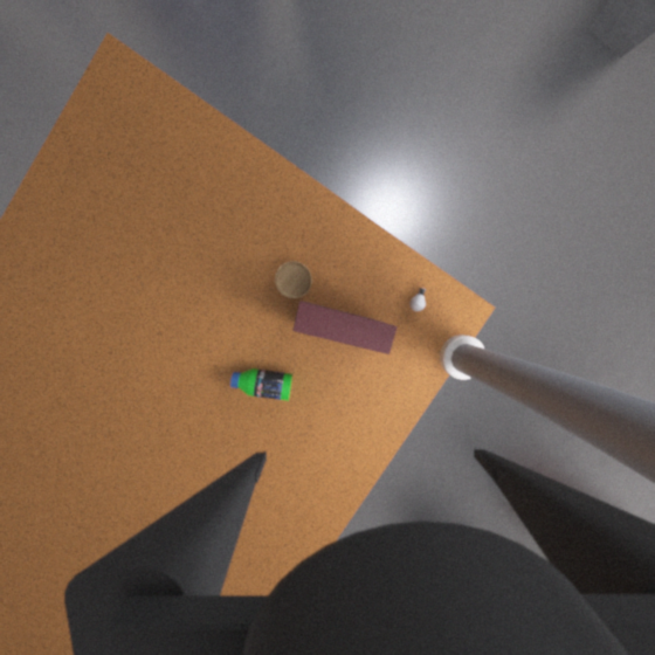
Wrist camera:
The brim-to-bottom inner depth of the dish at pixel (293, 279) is 0.021 m.
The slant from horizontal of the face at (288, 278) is 0°.
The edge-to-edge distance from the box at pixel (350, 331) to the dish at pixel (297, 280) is 0.007 m.
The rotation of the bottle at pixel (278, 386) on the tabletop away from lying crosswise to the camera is 9°.
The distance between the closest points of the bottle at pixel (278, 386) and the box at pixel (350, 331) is 0.094 m.
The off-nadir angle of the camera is 7°.
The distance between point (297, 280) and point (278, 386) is 0.206 m.
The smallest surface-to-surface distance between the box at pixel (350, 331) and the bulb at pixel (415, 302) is 0.067 m.
